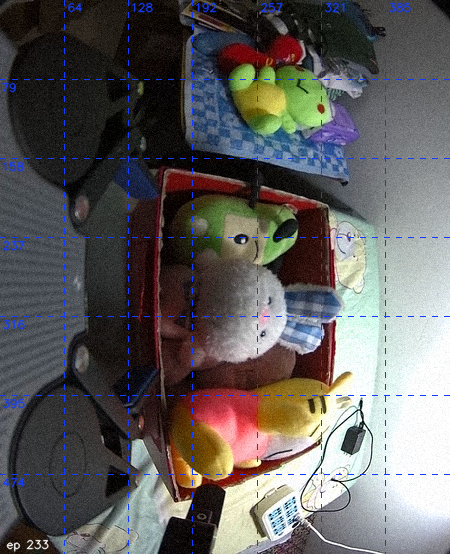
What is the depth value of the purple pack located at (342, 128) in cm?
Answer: 42.6
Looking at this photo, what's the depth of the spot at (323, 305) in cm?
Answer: 18.9
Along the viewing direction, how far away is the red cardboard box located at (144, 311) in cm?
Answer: 18.5
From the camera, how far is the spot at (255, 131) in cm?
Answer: 35.6
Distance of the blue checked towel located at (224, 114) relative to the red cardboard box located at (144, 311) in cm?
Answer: 36.0
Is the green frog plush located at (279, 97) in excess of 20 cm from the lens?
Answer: Yes.
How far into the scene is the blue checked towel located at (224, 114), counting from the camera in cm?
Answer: 36.4
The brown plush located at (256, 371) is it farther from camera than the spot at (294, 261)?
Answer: No.
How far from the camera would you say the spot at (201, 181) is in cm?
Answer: 20.0
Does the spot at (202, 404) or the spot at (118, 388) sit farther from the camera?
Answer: spot at (202, 404)
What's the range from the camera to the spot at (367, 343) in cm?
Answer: 51.9
